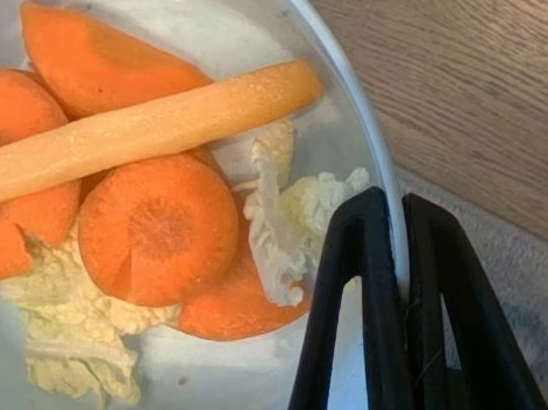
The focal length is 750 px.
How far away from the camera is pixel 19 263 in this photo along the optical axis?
0.147 metres

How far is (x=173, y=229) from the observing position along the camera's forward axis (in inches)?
5.47

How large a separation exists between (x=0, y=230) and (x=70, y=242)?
0.014 m

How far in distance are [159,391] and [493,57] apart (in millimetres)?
636

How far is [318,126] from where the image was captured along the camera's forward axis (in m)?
0.146

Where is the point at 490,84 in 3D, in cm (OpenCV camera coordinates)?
(21.5, -11.9, 72.9)

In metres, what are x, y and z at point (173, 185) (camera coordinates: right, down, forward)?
(-0.018, -0.003, 0.139)

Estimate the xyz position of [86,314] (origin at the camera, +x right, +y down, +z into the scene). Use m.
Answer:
(-0.039, 0.023, 0.160)

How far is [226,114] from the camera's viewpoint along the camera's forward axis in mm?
132

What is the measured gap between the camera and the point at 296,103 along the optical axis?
0.135 meters

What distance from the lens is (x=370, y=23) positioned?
2.456ft

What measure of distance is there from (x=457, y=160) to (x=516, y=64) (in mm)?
110

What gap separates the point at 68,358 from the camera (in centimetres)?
16.5

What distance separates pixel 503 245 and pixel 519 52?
19.4 cm

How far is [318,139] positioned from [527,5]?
63.3 cm

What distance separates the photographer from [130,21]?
0.154m

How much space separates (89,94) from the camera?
0.482 feet
